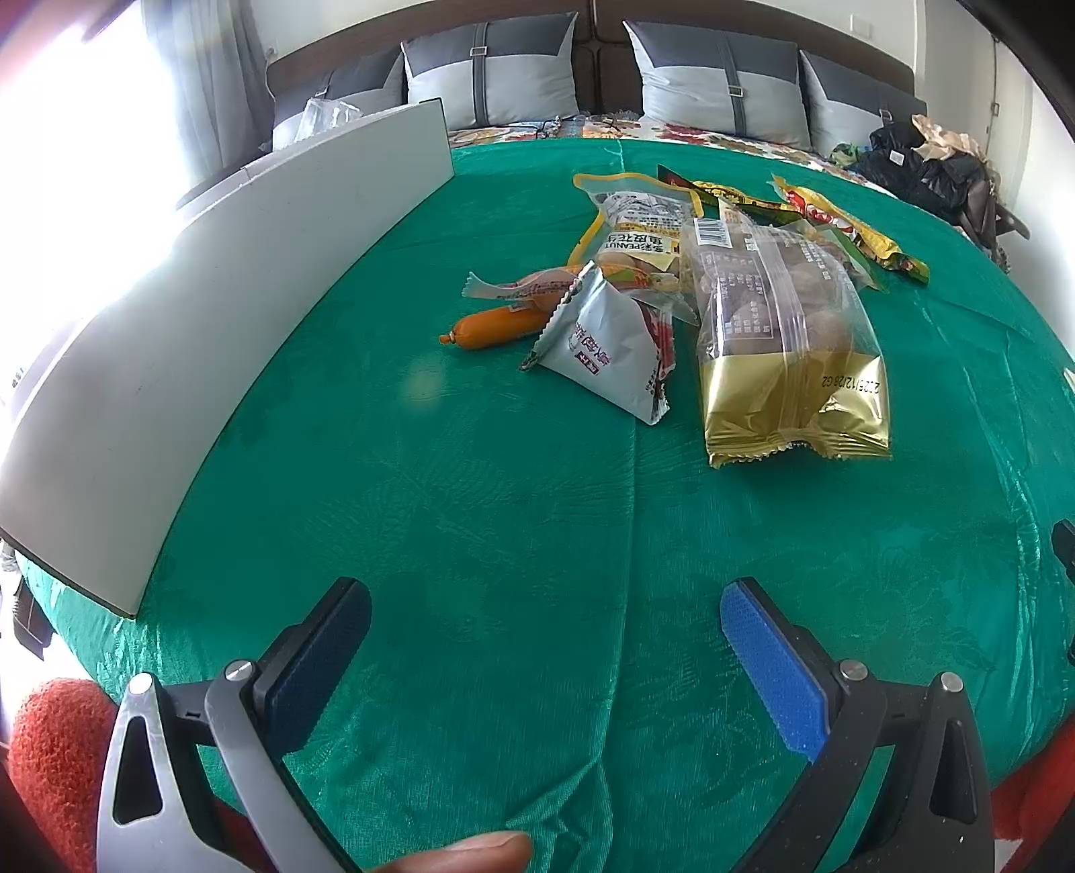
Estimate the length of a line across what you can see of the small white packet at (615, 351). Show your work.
Real size ~ 4.7 cm
Edge pixels: (552, 313), (664, 382)
Size in the image = sqrt((664 - 552)**2 + (382 - 313)**2) = 132 px
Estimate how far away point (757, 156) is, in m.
0.42
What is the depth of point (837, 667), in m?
0.06
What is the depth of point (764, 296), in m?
0.12
